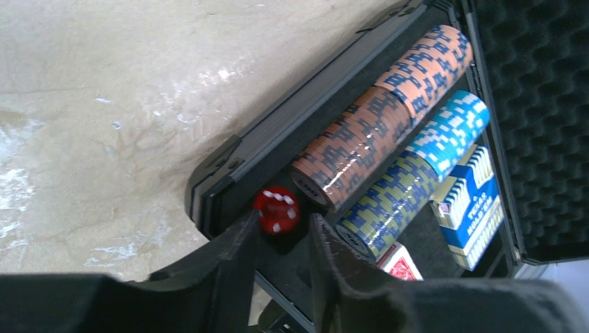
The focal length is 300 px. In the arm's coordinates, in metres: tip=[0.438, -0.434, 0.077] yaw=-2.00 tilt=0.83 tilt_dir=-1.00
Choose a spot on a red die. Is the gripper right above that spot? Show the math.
Red die: pixel (276, 210)
Where the gripper would land: (280, 215)
Offset right in the image ≈ -0.002 m
Offset up in the image ≈ 0.002 m
Image right, in the arm's axes = (cos(yaw), sin(yaw)) = (cos(-2.00), sin(-2.00)) = (-0.416, -0.909)
Image up, in the arm's axes = (-sin(yaw), cos(yaw)) = (0.909, -0.416)
Move = offset right × image right + offset up × image up = -0.002 × (-0.416, -0.909) + 0.002 × (0.909, -0.416) = (0.003, 0.001) m
Target = tip + move = (0.438, -0.434) + (0.003, 0.001) = (0.441, -0.433) m
Length of the move = √(0.003² + 0.001²) = 0.003 m
Lined up (within 0.02 m)? 0.003 < 0.02, so yes
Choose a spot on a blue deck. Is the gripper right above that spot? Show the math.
Blue deck: pixel (469, 201)
Where the gripper would land: (280, 215)
Offset right in the image ≈ 0.166 m
Offset up in the image ≈ -0.016 m (as if seen from straight overhead; perspective puts the point's pixel above the landing spot)
Image right, in the arm's axes = (cos(yaw), sin(yaw)) = (cos(-2.00), sin(-2.00)) = (-0.416, -0.909)
Image up, in the arm's axes = (-sin(yaw), cos(yaw)) = (0.909, -0.416)
Move = offset right × image right + offset up × image up = 0.166 × (-0.416, -0.909) + (-0.016) × (0.909, -0.416) = (-0.084, -0.144) m
Target = tip + move = (0.438, -0.434) + (-0.084, -0.144) = (0.354, -0.578) m
Length of the move = √((-0.084)² + (-0.144)²) = 0.167 m
Lined up (within 0.02 m)? 0.167 ≥ 0.02, so no
